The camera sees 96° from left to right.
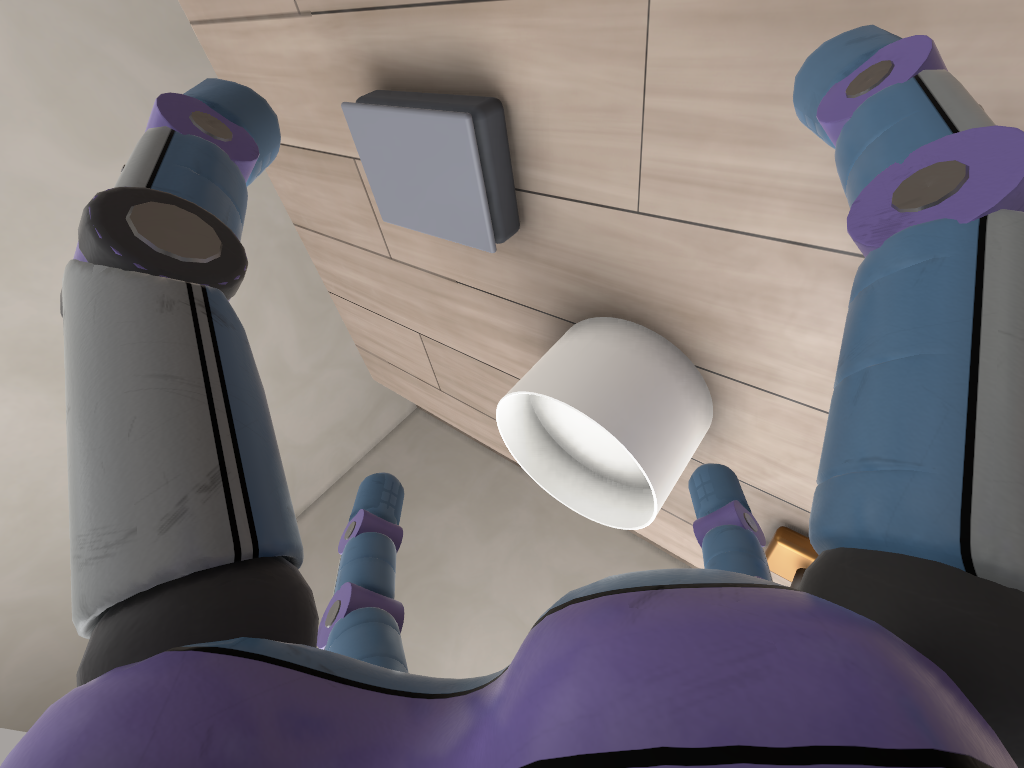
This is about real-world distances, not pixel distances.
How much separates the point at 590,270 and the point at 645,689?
1.550 feet

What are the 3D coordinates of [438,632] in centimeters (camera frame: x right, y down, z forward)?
(-37.6, 127.0, 235.8)

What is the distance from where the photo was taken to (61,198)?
1604 mm

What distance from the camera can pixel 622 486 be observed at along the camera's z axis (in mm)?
565

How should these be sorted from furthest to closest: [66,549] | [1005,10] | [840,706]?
[66,549] > [1005,10] > [840,706]

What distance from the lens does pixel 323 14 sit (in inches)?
18.82

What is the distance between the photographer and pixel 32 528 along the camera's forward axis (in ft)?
6.191

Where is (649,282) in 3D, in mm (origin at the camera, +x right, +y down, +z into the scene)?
(130, -96, 437)

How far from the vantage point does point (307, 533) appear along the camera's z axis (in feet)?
9.410

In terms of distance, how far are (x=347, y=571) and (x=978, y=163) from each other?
193 mm

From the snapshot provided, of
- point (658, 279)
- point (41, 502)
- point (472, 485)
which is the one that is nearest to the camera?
point (658, 279)

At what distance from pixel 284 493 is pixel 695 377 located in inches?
17.97

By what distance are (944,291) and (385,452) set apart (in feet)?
10.959

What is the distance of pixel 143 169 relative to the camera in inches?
3.17

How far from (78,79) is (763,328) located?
7.308 feet

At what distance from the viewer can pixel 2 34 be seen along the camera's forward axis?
1.380 metres

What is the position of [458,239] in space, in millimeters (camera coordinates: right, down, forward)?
(-57, -153, 490)

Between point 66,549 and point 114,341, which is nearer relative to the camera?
point 114,341

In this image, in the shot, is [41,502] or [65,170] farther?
[41,502]

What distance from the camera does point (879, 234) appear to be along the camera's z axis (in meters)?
0.070

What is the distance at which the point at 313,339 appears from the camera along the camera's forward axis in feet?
8.465

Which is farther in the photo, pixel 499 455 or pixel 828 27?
pixel 499 455
